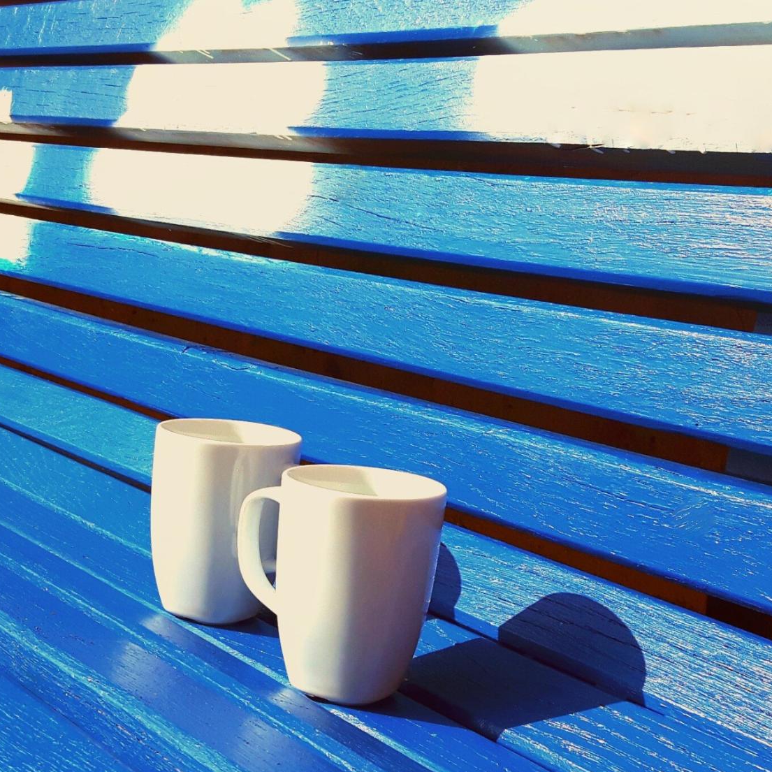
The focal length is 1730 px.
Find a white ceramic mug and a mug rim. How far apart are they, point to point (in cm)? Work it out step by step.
White ceramic mug: pixel (346, 573), depth ≈ 80.8 cm
Mug rim: pixel (377, 472), depth ≈ 88.4 cm
Difference across the image ≈ 4.6 cm
Depth difference = 88.4 - 80.8 = 7.6 cm
Total distance = √(difference across the image² + depth difference²) = √(4.6² + 7.6²) = 8.9 cm
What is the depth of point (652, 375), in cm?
88.6
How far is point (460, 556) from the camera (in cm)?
97.2
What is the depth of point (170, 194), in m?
1.283
